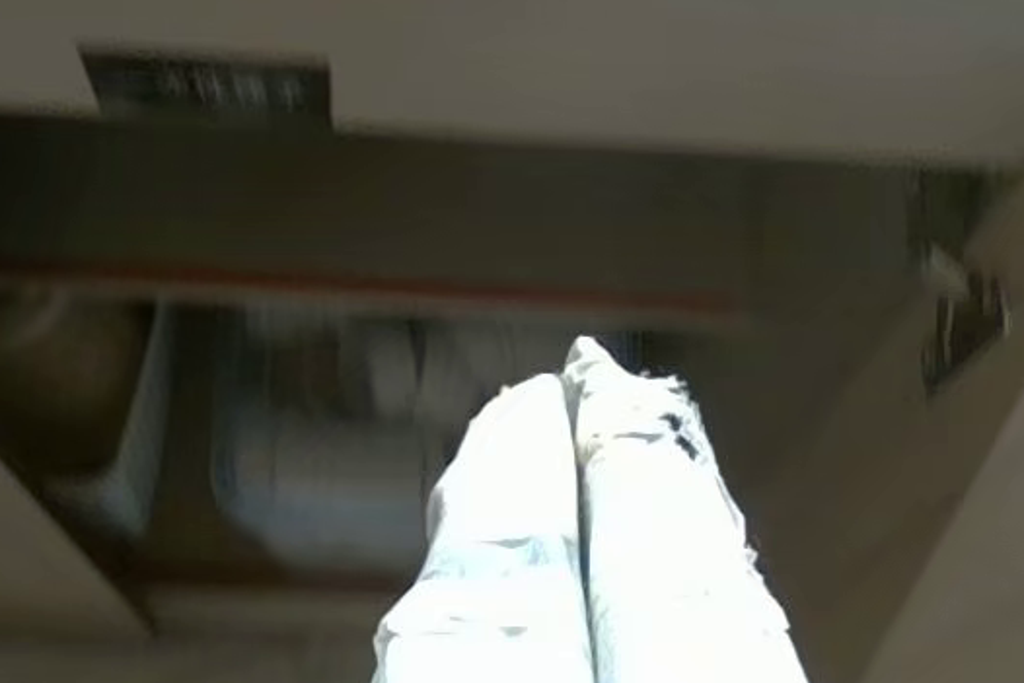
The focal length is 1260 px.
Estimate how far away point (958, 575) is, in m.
0.45
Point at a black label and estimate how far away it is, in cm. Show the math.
Pixel: (148, 84)
Opposite edges: (92, 83), (327, 97)
Apparent span = √((327 − 92)² + (97 − 83)²) = 235 px
Real span ≈ 6.8 cm
Distance = focal length × real span ÷ apparent span = 1260 × 6.8 ÷ 235 = 36.5 cm
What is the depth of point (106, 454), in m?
0.97
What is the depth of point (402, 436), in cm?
97.4
